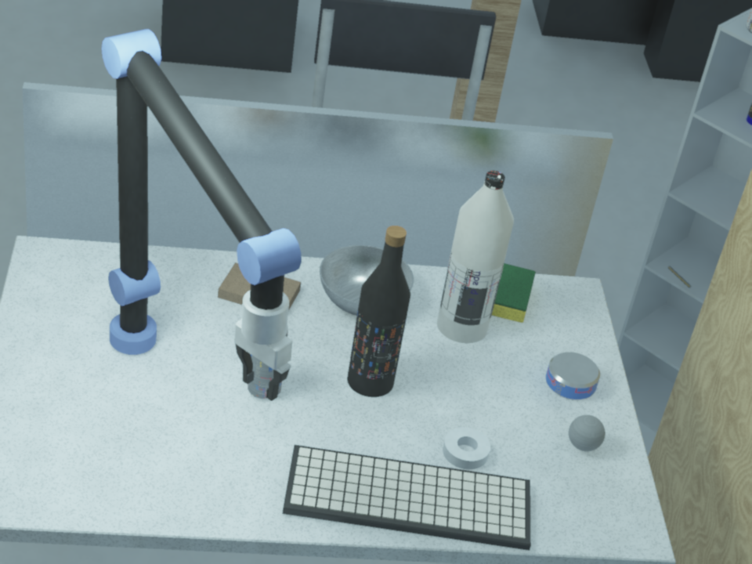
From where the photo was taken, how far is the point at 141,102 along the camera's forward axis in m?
1.973

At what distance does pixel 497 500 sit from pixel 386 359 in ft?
0.924

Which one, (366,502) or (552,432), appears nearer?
(366,502)

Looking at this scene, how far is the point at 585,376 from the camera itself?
2.272 m

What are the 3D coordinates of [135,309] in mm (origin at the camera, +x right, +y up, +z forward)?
(-373, -42, 2180)

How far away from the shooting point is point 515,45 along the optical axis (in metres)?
5.022

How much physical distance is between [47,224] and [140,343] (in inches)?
20.45

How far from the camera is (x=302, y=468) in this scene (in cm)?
205.9

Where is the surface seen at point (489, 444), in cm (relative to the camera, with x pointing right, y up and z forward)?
(17.4, -24.8, 214.6)

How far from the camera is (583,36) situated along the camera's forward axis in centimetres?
511.2

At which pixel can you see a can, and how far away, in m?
(573,375), 2.270 m

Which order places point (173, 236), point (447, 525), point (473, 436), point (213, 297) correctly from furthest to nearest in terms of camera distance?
point (173, 236) > point (213, 297) > point (473, 436) > point (447, 525)

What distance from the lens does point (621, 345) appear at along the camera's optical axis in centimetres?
353.0

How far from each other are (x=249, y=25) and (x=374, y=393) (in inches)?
101.48

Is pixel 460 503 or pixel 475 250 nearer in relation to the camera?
pixel 460 503

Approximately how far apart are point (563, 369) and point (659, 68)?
2.893 m

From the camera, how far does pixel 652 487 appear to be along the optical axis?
7.041 feet

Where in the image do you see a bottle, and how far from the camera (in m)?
[476, 262], 2.244 m

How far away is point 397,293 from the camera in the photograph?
2.102 meters
